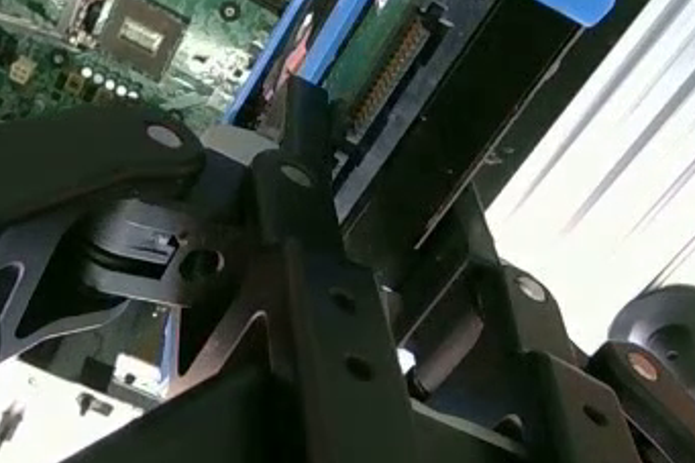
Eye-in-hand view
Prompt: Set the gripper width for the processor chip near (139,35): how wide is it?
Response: 41 mm.

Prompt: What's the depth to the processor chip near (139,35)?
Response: 460 mm.

